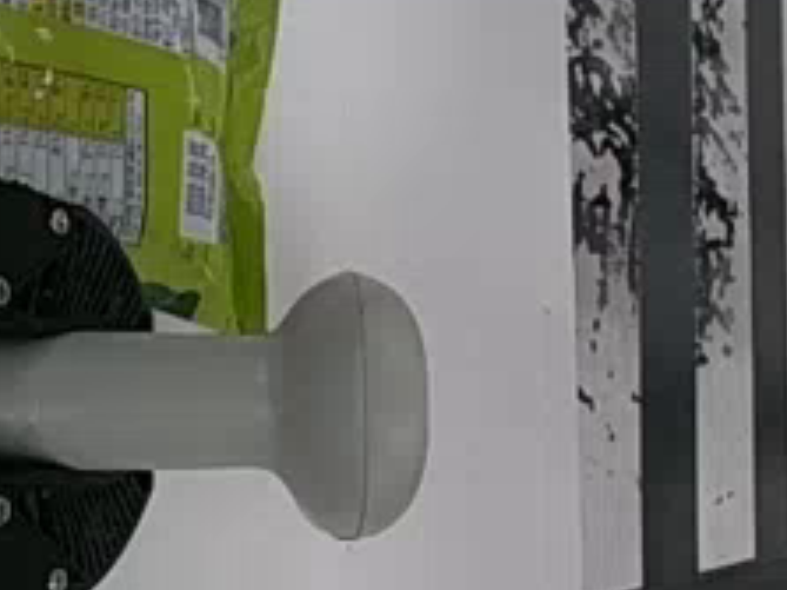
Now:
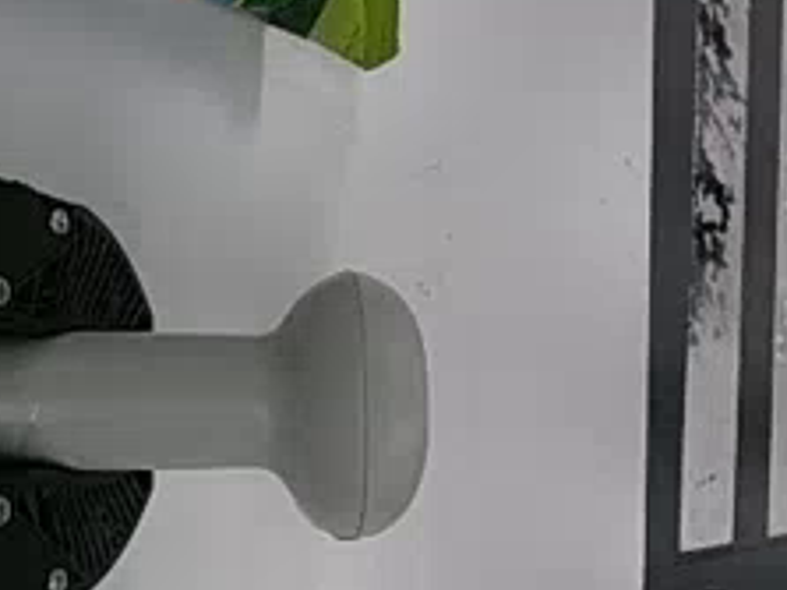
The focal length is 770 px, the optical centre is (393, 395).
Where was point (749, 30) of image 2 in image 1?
[747, 41]
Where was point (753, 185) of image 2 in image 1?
[758, 196]
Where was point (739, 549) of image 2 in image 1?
[763, 563]
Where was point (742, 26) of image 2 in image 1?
[739, 39]
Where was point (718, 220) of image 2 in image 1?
[722, 236]
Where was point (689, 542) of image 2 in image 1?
[709, 561]
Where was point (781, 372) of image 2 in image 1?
out of view
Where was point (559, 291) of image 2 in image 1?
[478, 450]
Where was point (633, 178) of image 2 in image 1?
[555, 321]
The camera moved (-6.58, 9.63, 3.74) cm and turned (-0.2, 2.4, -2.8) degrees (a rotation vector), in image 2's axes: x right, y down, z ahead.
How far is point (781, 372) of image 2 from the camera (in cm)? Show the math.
In image 1: out of view, so can't triangulate
Estimated depth ≈ 288.4 cm
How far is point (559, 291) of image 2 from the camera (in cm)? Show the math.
In image 1: (478, 450)
Lens distortion: small
Corrected for the turn = (478, 450) rotated by (0.2, -2.4, 2.8) degrees = (443, 450)
Disparity in y = 450 − 291 = 159 px
Pixels from centre = 450 − 395 = 55 px
Depth = (focal length × move down − pixels from centre × move ahead) / disparity = (770 × 9.63 − 55 × 3.74) / 159 = (7415.1 − 205.7) / 159 = 7209.4 / 159 = 45.3 cm
